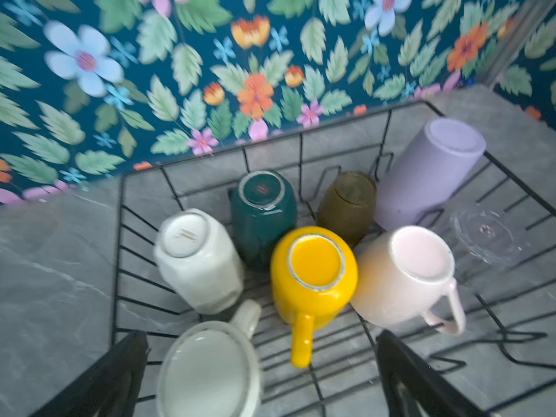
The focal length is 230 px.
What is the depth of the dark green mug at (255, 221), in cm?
24.8
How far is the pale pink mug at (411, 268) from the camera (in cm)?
21.1
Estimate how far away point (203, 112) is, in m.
0.446
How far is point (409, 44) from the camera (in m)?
0.470
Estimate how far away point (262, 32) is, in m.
0.381
